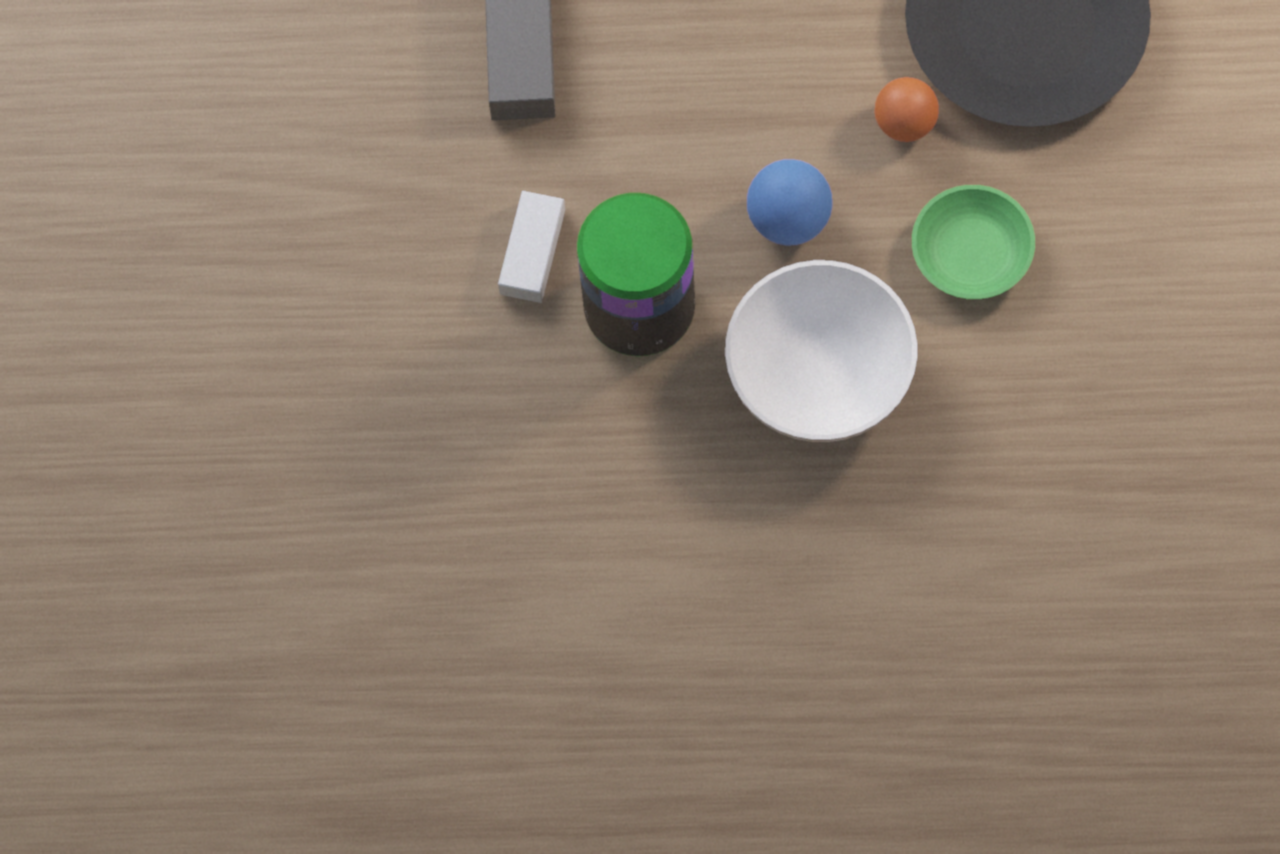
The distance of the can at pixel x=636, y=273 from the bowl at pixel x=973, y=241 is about 0.25 m.
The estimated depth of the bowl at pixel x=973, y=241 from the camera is 2.83 m.
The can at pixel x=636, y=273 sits 2.71 m from the camera.
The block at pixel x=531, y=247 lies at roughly 2.82 m from the camera.
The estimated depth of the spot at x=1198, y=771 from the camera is 2.70 m.
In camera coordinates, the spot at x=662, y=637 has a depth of 2.74 m.
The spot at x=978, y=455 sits 2.78 m from the camera.
